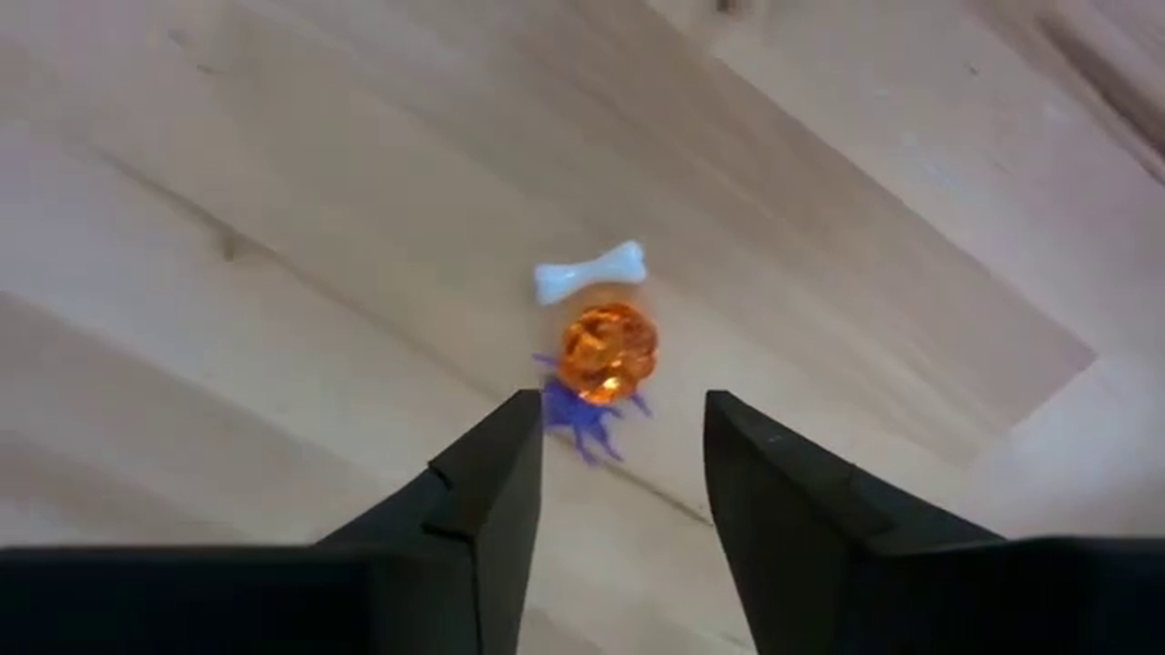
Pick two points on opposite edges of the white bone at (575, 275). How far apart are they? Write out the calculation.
True size ≈ 2.5 cm
Opposite edges: (535, 286), (643, 259)
Size in the image = √((643 − 535)² + (286 − 259)²) = 111 px
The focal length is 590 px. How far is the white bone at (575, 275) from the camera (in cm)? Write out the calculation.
Depth = focal length × true size ÷ size in the image = 590 × 2.5 ÷ 111 = 13.3 cm
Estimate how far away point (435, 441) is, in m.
0.156
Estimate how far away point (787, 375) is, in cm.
14.4
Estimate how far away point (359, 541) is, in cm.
5.5
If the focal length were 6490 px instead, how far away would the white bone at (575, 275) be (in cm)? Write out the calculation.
Depth = focal length × true size ÷ size in the image = 6490 × 2.5 ÷ 111 = 146.2 cm
